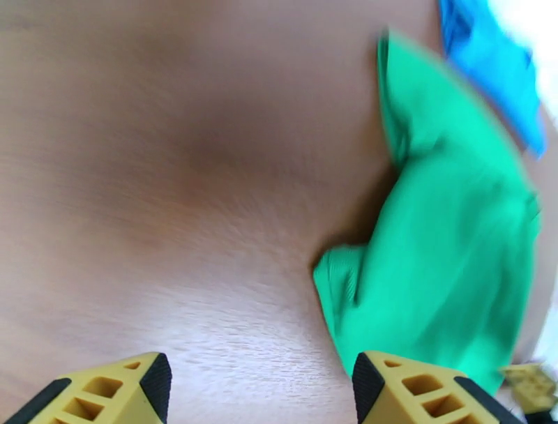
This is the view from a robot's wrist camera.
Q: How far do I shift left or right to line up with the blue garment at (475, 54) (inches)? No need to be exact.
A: For the blue garment at (475, 54): 8 in to the right.
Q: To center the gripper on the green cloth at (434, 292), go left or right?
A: Right, I think.
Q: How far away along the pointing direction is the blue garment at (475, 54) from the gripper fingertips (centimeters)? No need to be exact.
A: 19 cm or so.
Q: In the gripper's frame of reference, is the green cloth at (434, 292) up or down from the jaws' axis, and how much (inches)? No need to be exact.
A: The gripper's vertical error to the green cloth at (434, 292), expressed in its own frame, is 3 in down.
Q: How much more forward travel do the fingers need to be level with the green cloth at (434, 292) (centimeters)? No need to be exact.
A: Still 11 cm.
